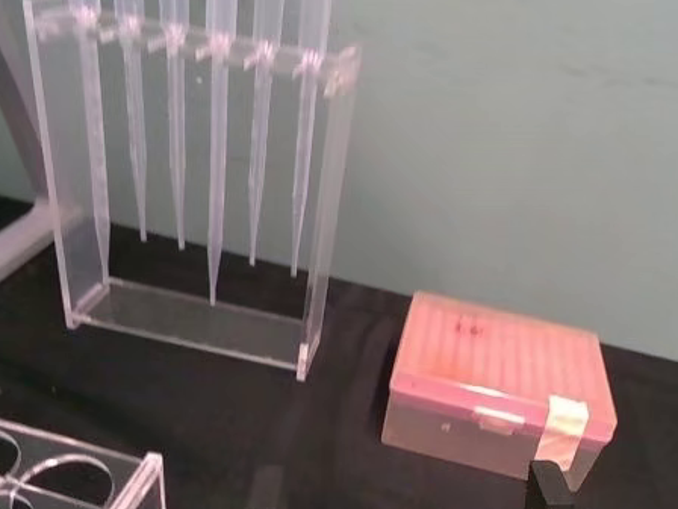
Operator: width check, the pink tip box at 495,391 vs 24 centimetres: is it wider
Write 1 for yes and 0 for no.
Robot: 0
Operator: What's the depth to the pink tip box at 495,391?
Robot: 30.7 centimetres
